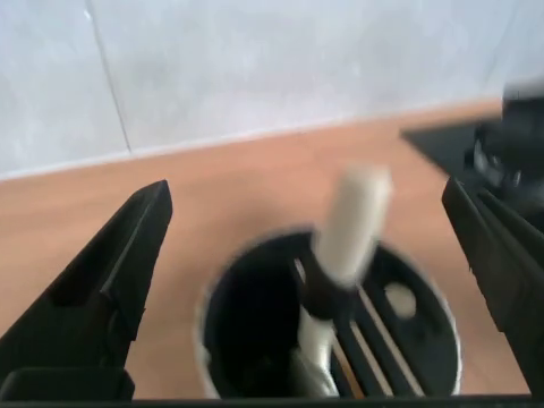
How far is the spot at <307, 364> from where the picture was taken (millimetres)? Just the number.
188
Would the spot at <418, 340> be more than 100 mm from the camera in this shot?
yes
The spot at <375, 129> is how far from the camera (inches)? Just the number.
30.3
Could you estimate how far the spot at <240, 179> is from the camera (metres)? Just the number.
0.603
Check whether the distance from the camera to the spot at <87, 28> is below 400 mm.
no
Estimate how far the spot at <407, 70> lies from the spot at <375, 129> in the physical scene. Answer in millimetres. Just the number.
136
